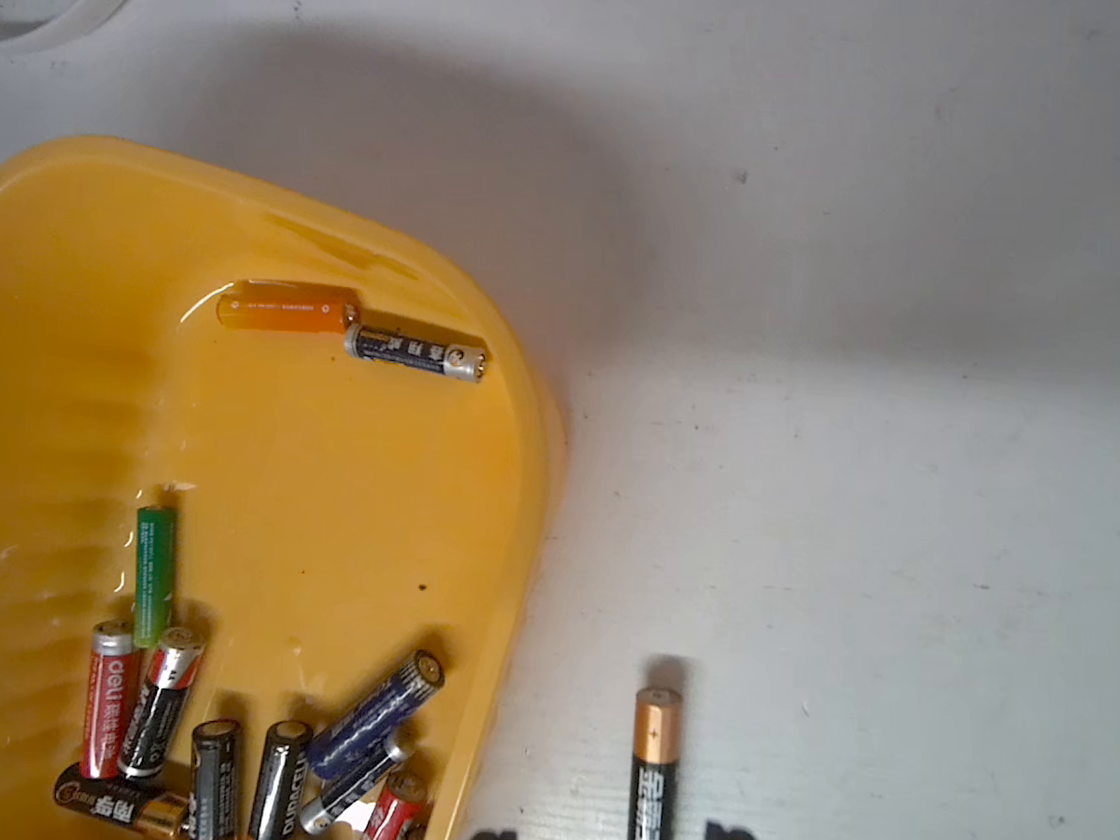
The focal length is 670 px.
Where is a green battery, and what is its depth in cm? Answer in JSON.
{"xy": [157, 518], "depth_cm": 21.9}
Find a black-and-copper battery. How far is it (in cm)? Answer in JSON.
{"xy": [657, 701], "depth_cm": 19.1}
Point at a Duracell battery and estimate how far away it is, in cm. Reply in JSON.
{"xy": [217, 734], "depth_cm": 21.7}
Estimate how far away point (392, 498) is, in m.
0.210
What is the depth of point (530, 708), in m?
0.208
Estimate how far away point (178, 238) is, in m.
0.195
